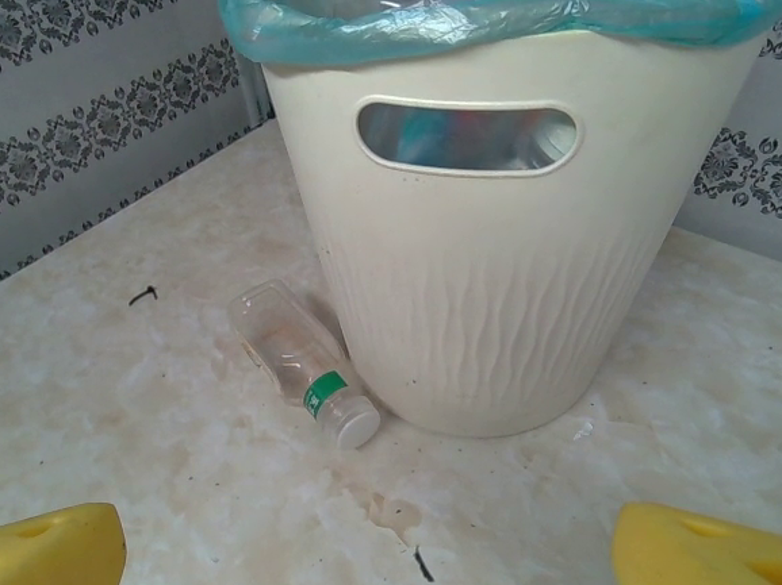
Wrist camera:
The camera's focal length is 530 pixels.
Q: How much approach distance remains between the fingertips and the light blue bag at x=286, y=31? Answer in metres.
A: 0.172m.
Q: What is the remaining forward travel for the fingers to reach the green label at x=330, y=383? Answer in metres.
A: 0.273m.
Q: how far forward must the claw go to be level with the bottle at x=286, y=342
Answer in metres.
A: 0.319m.
Q: What lateral offset do the fingertips have to make up to be aligned with the light blue bag at x=286, y=31? Answer in metres.
A: 0.031m to the left.
Q: For the gripper to line up with the light blue bag at x=286, y=31, what vertical move in the tool frame is needed? Answer in metres.
A: 0.087m up.
